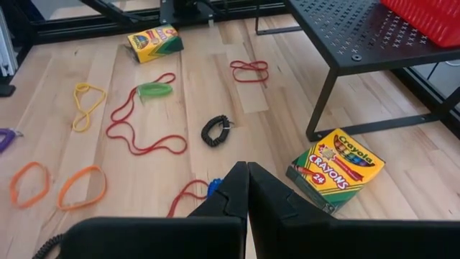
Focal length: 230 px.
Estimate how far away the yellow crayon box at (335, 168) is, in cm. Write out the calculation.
Physical size ≈ 7.3 cm
Edges: (313, 146), (358, 191)
Size in pixels = √((358 - 313)² + (191 - 146)²) = 64 px
Distance = focal length × physical size / size in pixels = 230 × 7.3 / 64 = 26.2 cm
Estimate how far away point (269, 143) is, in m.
0.341
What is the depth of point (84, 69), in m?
0.466
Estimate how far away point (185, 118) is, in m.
0.376
